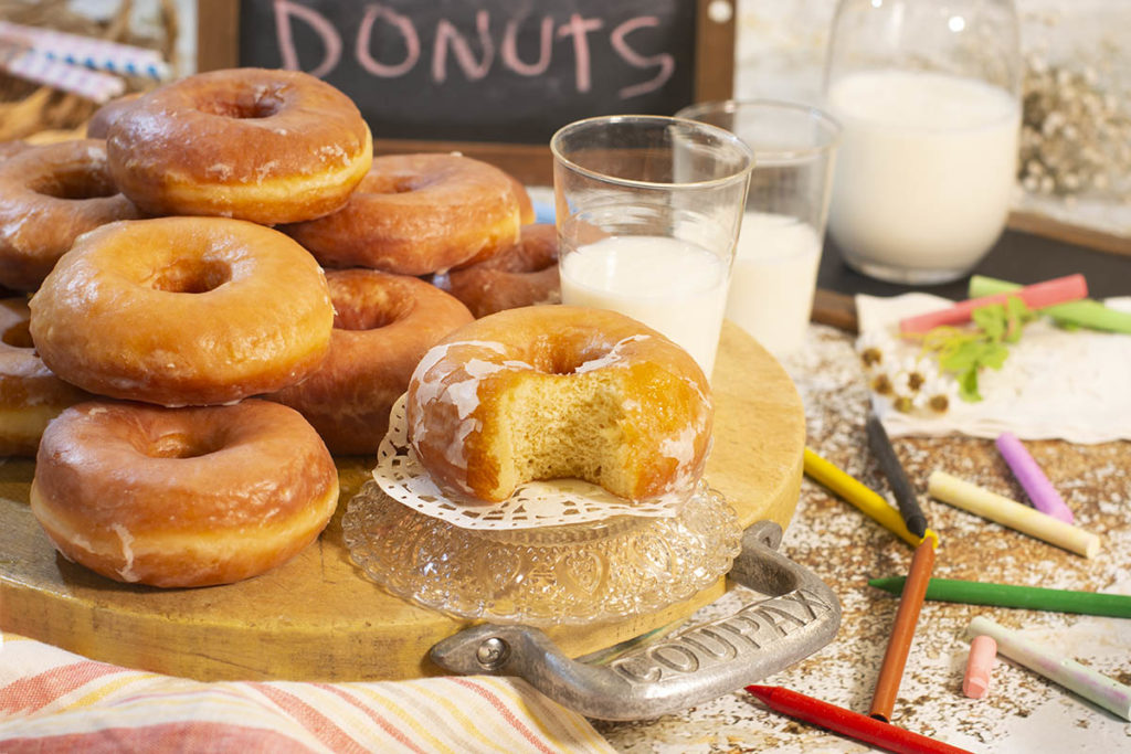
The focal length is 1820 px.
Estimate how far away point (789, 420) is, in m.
0.635
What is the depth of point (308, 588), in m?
0.532
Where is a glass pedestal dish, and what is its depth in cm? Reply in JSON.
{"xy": [546, 560], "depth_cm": 54.2}
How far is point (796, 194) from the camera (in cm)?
77.6
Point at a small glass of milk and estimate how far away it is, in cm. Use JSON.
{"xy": [652, 222], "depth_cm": 62.2}
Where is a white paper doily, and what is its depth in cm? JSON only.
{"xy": [511, 509], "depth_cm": 54.2}
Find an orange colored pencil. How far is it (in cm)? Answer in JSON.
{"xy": [902, 632], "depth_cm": 56.7}
